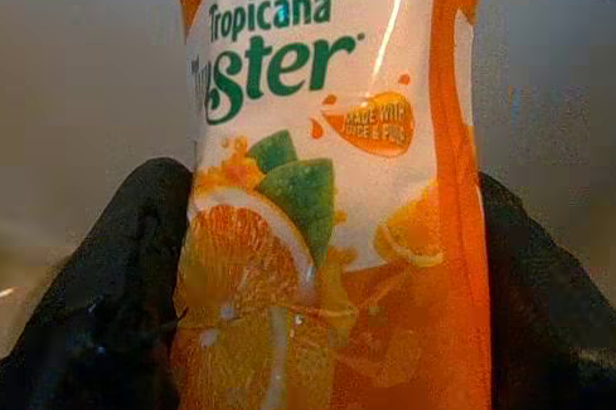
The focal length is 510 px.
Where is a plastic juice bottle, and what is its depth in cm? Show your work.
Position in the image: (333, 289)
Endpoints: (197, 145), (474, 145)
Apparent size = 474 - 197 = 277 px
Physical size: about 3.8 cm
Depth = focal length * physical size / apparent size = 510 * 3.8 / 277 = 7.0 cm
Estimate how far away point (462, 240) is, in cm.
6.5
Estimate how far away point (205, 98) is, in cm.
7.5
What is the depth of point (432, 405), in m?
0.063
